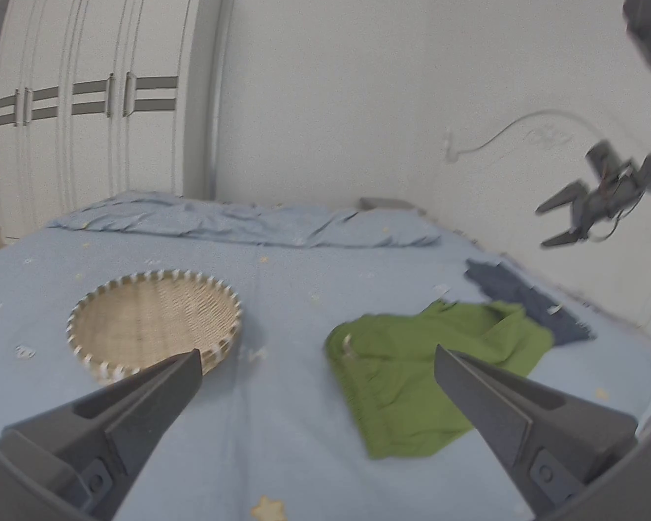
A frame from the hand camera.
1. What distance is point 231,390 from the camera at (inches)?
13.4 in
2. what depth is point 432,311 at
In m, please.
0.539 m
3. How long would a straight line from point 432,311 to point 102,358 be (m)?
0.621 m
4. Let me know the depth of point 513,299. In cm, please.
63.9 cm
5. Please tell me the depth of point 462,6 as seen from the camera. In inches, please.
40.4 in
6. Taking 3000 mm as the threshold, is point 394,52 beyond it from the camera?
no
